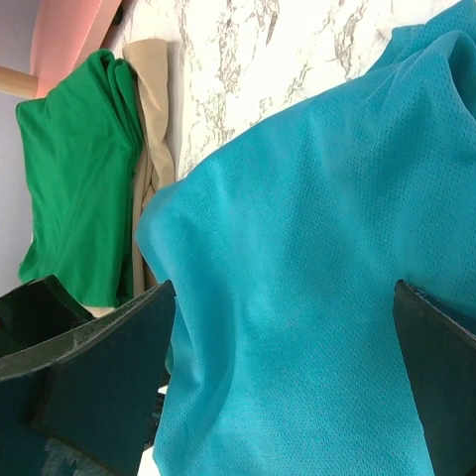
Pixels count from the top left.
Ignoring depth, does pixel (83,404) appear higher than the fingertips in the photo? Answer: Nope.
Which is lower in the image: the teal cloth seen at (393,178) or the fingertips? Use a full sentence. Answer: The fingertips are lower in the image.
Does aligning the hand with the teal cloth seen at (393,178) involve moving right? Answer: Yep
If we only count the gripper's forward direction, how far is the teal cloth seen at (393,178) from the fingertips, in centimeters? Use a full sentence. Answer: Counting only the direction the gripper points, the teal cloth seen at (393,178) is ahead of the jaw tips by 3.1 centimeters.
